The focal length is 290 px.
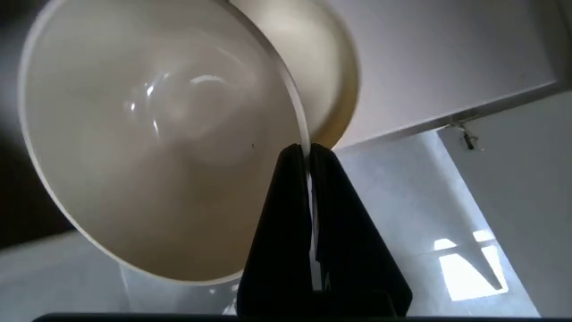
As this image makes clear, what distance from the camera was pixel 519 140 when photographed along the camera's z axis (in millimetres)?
235

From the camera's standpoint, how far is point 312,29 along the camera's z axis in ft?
0.799

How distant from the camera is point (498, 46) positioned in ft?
0.671

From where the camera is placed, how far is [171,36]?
0.163 metres

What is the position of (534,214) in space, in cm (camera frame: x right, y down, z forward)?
(23.4, 5.1, 27.3)

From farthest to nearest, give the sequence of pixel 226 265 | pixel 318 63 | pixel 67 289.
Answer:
pixel 67 289 > pixel 318 63 > pixel 226 265

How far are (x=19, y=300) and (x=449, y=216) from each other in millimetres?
832

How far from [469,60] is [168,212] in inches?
9.18

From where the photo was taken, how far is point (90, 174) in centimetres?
17.5

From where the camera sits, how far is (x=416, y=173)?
585 mm

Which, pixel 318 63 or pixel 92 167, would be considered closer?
pixel 92 167

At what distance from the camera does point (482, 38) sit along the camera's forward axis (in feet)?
0.681

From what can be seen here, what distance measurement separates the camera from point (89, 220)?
16.8cm

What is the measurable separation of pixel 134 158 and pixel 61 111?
46 mm

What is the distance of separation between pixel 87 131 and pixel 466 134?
361 mm

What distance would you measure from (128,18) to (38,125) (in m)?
0.075

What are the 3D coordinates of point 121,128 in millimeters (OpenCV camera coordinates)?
(-103, -20, 184)

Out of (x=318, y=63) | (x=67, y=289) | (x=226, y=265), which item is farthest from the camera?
(x=67, y=289)

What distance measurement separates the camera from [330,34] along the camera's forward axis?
0.239 metres

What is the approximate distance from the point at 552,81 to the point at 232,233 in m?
0.227

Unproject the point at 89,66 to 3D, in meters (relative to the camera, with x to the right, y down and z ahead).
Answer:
(-0.108, -0.052, 0.162)

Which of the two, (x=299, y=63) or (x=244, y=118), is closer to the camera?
(x=244, y=118)
